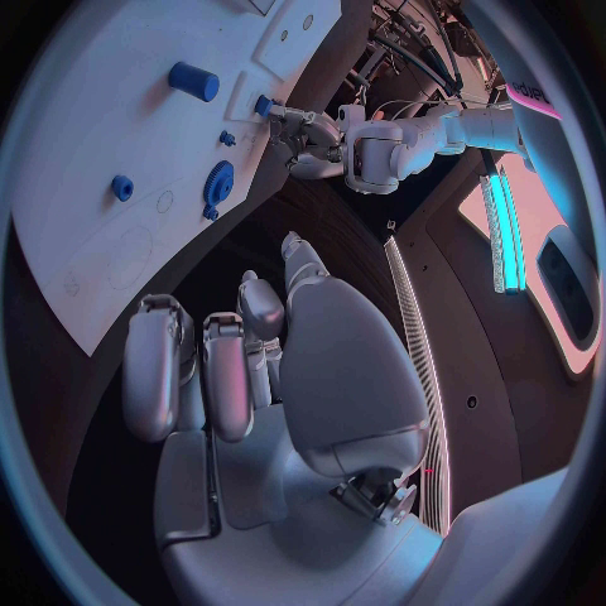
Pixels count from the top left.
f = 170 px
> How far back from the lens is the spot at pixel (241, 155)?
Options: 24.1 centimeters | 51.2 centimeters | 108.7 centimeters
24.1 centimeters
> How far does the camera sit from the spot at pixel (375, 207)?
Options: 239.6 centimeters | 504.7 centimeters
239.6 centimeters
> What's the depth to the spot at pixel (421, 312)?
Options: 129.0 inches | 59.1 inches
59.1 inches
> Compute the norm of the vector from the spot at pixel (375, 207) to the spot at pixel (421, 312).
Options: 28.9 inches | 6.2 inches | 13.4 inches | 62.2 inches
62.2 inches
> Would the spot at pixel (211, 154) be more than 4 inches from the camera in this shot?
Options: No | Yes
Yes
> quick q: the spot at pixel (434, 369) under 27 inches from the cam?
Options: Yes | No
No
